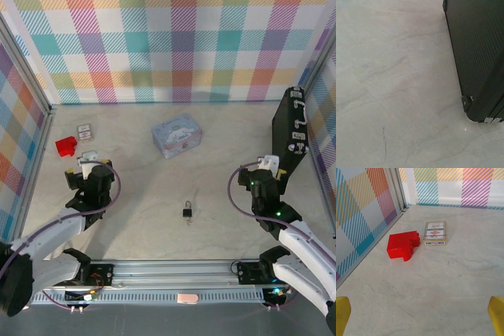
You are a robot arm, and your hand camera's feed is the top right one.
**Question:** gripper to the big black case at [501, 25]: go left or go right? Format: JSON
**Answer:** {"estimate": "right"}

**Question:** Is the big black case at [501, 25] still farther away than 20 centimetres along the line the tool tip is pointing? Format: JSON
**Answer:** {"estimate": false}

